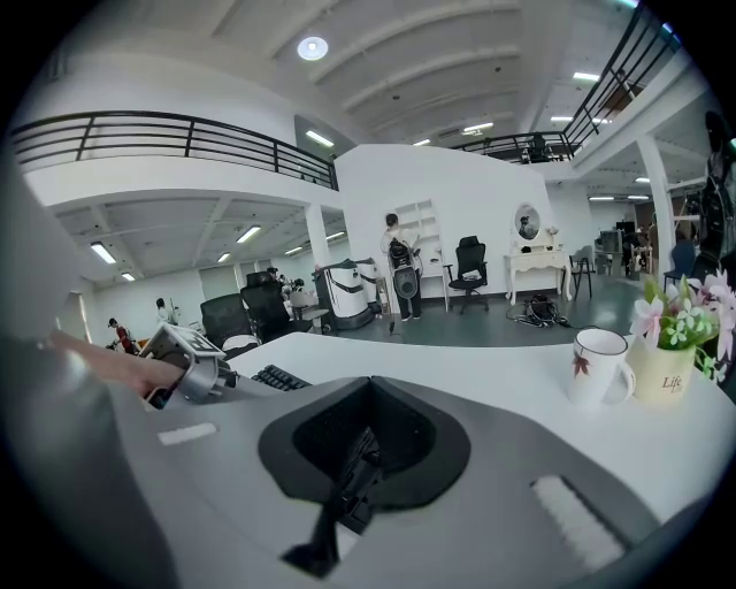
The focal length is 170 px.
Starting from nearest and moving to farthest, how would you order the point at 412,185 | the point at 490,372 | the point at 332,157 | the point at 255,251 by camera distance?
1. the point at 490,372
2. the point at 412,185
3. the point at 332,157
4. the point at 255,251

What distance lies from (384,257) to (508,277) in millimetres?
2240

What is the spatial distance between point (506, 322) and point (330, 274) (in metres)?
2.443

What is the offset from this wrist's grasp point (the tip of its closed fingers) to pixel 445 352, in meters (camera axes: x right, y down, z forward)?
(0.191, 0.097, 0.291)

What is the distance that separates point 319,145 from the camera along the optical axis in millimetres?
4234

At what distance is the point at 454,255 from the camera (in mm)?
2755

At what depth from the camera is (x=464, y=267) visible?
2.598 metres

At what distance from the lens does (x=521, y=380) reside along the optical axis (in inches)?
9.36

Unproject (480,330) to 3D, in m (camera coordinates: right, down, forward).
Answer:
(1.248, 0.446, 1.777)

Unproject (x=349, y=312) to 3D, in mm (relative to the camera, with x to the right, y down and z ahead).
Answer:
(-335, 308, 2579)

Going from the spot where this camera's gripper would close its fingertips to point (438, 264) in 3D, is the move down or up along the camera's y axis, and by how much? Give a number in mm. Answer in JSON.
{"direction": "up", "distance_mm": 532}

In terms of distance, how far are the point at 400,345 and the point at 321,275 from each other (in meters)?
2.306

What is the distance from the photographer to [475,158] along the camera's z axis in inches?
87.45

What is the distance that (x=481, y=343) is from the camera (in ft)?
5.089

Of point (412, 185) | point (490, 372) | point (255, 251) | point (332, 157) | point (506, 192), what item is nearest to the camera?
point (490, 372)

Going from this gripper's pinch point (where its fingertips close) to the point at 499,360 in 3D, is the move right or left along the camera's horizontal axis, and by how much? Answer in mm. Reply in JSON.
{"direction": "right", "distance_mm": 283}

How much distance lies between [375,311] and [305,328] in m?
1.447

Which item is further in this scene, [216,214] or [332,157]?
[332,157]

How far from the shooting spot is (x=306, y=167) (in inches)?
115.21

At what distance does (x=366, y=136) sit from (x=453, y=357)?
6774 millimetres

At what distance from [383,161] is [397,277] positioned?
237.9 cm

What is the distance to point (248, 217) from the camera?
3.029 meters

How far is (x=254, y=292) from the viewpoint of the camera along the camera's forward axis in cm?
178.9

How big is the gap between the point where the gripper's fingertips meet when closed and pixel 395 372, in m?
0.304

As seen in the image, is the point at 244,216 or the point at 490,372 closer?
the point at 490,372

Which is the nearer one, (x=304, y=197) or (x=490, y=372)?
(x=490, y=372)

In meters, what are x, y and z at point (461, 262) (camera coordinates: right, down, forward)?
(1.470, -0.472, 2.614)
